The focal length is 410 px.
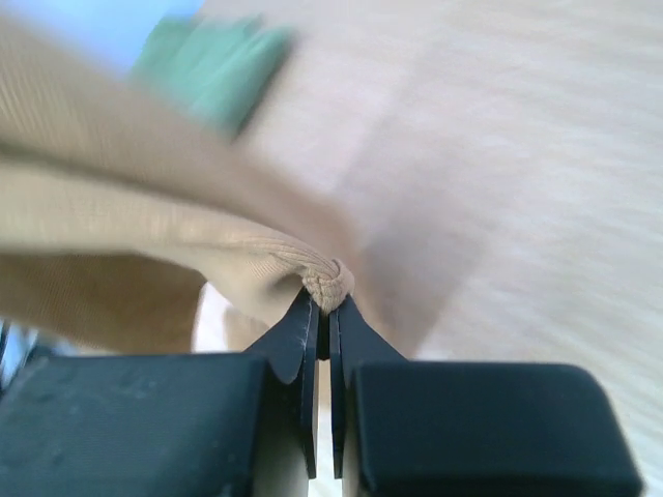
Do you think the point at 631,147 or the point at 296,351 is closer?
the point at 296,351

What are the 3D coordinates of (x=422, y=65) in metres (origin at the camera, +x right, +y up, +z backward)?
(0.095, 0.195, -0.430)

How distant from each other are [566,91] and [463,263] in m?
0.183

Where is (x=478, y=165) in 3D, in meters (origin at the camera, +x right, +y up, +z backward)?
(0.135, 0.077, -0.376)

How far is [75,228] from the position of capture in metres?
0.123

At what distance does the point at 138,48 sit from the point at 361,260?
0.523 meters

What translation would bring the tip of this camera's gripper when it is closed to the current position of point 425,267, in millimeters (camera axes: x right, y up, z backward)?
(86, 0, -218)

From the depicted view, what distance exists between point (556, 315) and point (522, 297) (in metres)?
0.028

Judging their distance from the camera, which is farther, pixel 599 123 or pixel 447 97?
pixel 447 97

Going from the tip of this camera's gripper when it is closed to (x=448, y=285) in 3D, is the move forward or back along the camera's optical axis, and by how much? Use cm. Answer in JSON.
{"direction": "forward", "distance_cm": 20.6}

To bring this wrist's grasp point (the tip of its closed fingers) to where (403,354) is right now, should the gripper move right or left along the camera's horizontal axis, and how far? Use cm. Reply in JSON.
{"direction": "right", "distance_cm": 1.8}

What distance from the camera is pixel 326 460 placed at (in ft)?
1.154

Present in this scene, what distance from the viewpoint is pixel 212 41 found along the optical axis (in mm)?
533

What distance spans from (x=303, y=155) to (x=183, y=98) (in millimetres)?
178

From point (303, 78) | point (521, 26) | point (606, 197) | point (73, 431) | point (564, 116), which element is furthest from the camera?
point (303, 78)

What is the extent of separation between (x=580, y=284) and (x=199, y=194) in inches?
11.82

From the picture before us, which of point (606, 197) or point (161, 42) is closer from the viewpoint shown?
point (606, 197)

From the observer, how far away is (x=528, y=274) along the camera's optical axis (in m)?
0.332

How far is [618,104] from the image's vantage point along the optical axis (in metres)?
0.343

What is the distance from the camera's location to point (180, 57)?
545 mm

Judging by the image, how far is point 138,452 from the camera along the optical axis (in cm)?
3.0

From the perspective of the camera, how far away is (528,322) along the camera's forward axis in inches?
12.69

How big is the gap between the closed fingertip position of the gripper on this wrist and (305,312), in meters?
0.035

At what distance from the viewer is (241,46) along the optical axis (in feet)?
1.645

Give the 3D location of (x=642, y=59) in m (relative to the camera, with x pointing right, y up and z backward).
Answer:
(0.267, 0.162, -0.346)

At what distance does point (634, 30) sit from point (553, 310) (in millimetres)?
261

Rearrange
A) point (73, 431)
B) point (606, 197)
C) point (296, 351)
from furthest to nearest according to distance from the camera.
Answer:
point (606, 197), point (296, 351), point (73, 431)
